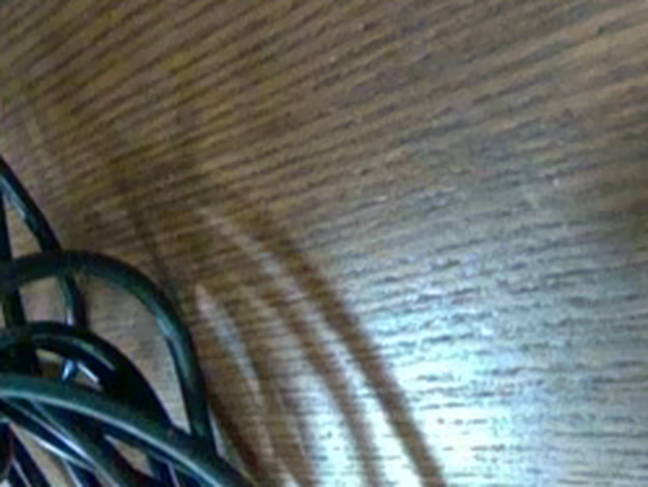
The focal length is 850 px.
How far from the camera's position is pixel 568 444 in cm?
10.4

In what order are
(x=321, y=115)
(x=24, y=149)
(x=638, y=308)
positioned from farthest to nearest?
(x=24, y=149)
(x=321, y=115)
(x=638, y=308)

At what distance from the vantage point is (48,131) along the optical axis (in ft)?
0.532

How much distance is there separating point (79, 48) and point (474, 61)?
77 millimetres

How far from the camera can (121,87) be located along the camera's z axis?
14.1 centimetres

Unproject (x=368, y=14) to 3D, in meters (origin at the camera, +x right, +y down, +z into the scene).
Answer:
(0.006, -0.027, 0.103)

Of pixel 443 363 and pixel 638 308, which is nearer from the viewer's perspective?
pixel 638 308

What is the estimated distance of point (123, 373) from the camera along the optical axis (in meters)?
0.154

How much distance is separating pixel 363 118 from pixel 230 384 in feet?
0.206

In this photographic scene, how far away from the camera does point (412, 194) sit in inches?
4.24

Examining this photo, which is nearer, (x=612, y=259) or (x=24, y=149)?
(x=612, y=259)

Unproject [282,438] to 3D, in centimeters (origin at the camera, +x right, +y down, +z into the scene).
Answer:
(-0.7, 3.4, 14.7)

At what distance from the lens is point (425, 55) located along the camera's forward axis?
9.9cm

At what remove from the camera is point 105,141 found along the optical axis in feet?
0.494

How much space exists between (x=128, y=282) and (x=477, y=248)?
0.069 metres

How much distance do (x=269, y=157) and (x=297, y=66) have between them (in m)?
0.015

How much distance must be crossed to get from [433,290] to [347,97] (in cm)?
2.7

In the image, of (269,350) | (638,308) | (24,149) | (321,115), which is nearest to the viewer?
(638,308)

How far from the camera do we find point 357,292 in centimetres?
12.1

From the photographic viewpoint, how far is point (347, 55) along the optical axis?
107 mm

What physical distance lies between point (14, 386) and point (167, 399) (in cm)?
3.1

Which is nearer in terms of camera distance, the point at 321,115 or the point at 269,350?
the point at 321,115

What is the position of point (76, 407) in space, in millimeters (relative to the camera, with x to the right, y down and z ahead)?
(-40, 27, 141)
